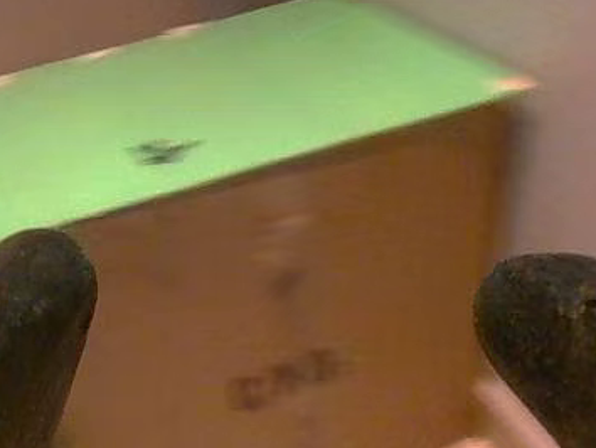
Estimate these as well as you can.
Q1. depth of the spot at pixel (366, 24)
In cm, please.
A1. Around 79.2cm

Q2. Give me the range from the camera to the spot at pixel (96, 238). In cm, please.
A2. Around 46.6cm

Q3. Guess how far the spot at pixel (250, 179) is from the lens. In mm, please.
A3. Around 490mm

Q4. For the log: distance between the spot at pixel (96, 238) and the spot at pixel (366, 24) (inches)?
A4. Around 18.0in

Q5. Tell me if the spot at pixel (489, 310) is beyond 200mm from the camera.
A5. No

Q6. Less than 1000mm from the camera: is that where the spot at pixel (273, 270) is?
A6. Yes

